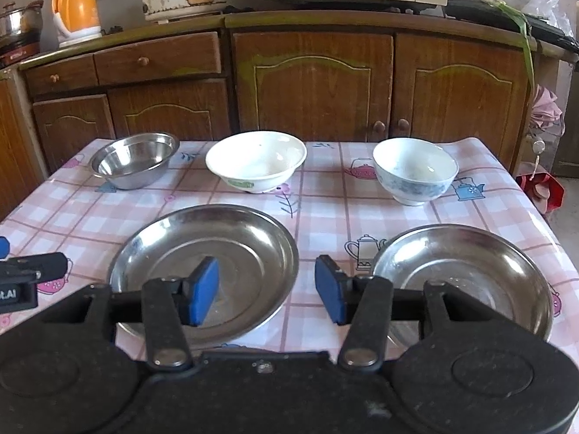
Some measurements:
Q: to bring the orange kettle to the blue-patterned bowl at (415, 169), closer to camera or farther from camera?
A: Closer
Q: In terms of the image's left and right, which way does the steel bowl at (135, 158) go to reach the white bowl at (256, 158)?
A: Right
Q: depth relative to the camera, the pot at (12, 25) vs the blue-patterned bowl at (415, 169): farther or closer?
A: Farther
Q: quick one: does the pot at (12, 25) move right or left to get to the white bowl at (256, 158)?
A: Right
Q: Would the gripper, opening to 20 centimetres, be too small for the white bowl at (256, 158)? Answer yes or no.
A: No
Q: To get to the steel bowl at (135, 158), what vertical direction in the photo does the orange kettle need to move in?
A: Down
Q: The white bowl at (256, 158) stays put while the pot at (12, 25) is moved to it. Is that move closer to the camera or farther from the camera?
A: Closer
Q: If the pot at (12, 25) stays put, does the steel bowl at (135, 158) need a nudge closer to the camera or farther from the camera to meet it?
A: Farther
